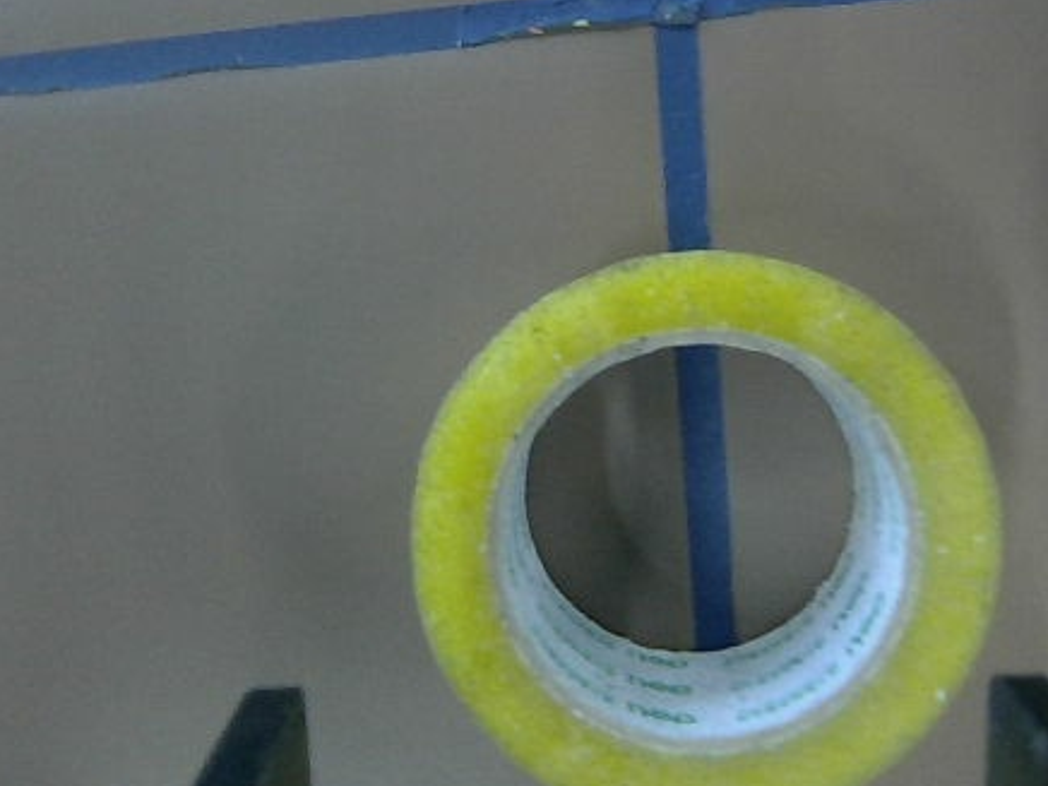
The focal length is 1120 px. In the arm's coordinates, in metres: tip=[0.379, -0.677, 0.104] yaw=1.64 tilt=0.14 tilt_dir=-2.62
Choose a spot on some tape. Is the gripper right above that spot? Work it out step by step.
Tape: pixel (753, 734)
Spot straight below the gripper: (640, 561)
Offset right in the picture ~ 0.021 m
Offset up in the picture ~ -0.025 m
Picture right, in the arm's axes = (cos(yaw), sin(yaw)) = (cos(1.64), sin(1.64)) = (-0.069, 0.998)
Picture up, in the arm's axes = (-sin(yaw), cos(yaw)) = (-0.998, -0.069)
Move = offset right * picture right + offset up * picture up = 0.021 * (-0.069, 0.998) + (-0.025) * (-0.998, -0.069) = (0.024, 0.023) m
Goal = tip + move = (0.379, -0.677) + (0.024, 0.023) = (0.403, -0.654) m
Distance to move = sqrt(0.024**2 + 0.023**2) = 0.033 m
Lined up (within 0.02 m)? 0.033 >= 0.02, so no
